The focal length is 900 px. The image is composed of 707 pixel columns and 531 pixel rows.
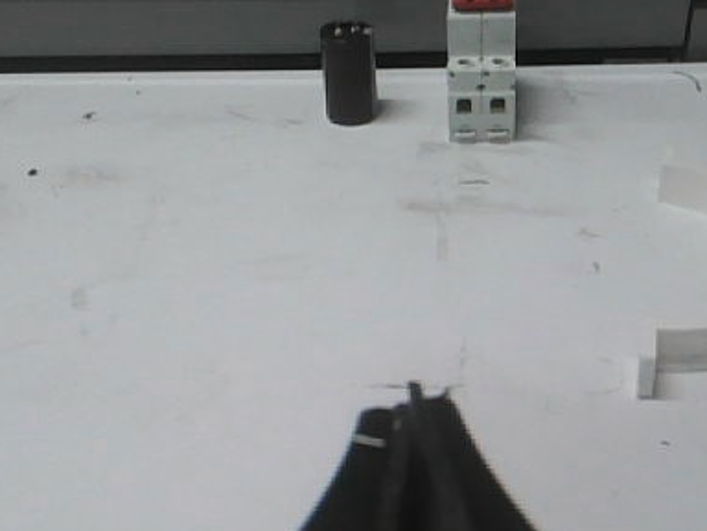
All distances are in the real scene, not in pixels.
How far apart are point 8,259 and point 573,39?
0.34 m

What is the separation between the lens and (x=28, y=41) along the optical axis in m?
0.59

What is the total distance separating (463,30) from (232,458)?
251 millimetres

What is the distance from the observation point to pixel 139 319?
385mm

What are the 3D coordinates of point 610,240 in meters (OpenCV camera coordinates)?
(0.116, -0.011, 0.404)

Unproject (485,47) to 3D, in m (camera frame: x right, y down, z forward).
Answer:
(0.068, -0.113, 0.461)

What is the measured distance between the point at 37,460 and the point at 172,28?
1.068ft

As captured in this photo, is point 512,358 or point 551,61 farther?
point 551,61

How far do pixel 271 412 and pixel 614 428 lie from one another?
0.12m

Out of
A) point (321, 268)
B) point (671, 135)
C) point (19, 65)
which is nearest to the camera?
point (321, 268)

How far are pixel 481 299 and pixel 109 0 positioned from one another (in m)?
0.33

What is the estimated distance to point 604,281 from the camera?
1.250ft

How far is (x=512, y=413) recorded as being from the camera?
0.33 m

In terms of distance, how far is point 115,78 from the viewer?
57.6cm

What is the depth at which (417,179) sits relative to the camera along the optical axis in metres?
0.46

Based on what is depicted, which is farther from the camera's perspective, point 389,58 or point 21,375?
point 389,58

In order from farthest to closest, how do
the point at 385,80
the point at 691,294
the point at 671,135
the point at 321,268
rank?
the point at 385,80
the point at 671,135
the point at 321,268
the point at 691,294

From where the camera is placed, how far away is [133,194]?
46.5 centimetres

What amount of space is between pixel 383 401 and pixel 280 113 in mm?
240

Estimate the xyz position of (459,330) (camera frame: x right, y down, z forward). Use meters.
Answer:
(0.043, 0.026, 0.364)

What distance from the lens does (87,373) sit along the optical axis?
0.36 m

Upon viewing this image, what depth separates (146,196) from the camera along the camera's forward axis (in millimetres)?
463

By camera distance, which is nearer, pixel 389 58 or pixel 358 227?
pixel 358 227
